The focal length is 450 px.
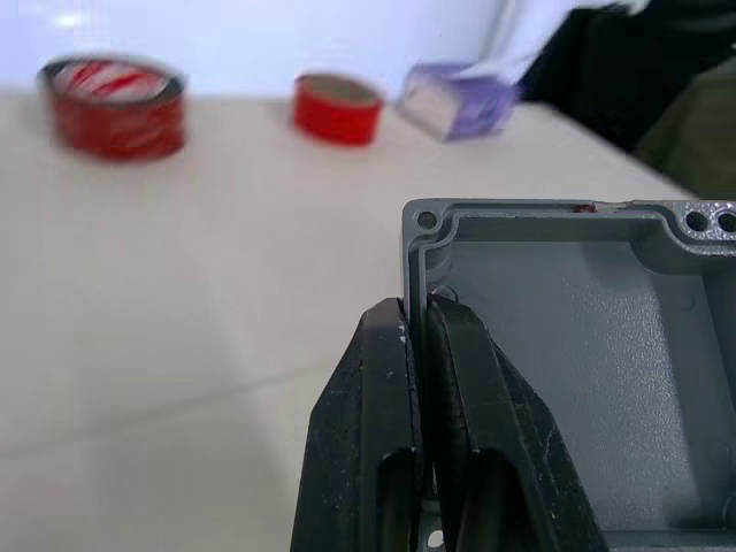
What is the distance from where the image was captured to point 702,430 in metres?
0.101

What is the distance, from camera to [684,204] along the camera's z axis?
0.345 ft

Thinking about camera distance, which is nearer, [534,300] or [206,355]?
[534,300]

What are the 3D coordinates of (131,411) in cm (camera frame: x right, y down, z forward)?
(-11.5, 6.7, 22.3)

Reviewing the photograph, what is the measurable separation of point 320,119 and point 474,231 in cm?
41.7

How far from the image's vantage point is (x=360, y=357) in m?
0.073

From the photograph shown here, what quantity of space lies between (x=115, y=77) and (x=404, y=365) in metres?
0.462

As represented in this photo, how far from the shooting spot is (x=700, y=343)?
10.8cm

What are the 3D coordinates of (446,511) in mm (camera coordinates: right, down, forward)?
(11, 34, 64)

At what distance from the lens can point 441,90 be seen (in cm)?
55.1

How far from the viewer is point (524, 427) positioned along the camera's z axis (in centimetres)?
6.0

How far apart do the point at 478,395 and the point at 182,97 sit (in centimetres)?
44.0

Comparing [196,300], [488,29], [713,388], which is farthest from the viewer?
[488,29]

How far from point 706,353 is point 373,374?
0.090m

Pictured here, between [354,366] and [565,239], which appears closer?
[354,366]

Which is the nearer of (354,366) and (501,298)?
(354,366)

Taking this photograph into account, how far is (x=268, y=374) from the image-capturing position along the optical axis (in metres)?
0.256

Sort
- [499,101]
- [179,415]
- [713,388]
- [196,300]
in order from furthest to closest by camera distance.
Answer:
1. [499,101]
2. [196,300]
3. [179,415]
4. [713,388]

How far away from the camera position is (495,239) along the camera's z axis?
0.112 m

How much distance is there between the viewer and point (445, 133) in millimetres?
564

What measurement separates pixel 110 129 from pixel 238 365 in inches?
9.72

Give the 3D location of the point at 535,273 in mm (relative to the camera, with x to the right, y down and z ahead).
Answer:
(41, 0, 110)

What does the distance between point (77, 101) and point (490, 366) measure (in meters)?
0.411
